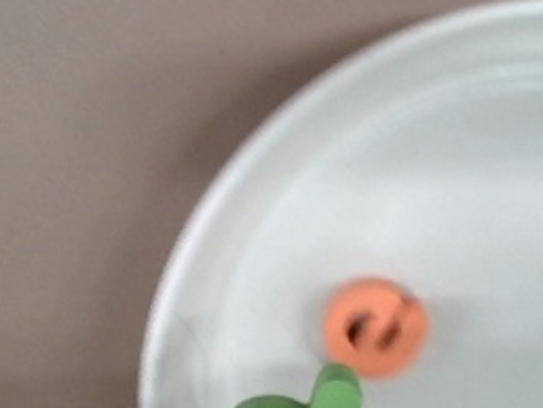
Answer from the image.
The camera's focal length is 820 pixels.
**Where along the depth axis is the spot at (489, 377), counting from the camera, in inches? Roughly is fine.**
9 in

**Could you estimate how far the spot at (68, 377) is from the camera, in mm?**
219 mm

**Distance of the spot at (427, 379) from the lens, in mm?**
218 mm

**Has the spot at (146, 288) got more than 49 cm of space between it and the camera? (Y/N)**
N

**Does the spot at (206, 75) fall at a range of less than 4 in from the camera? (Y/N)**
N

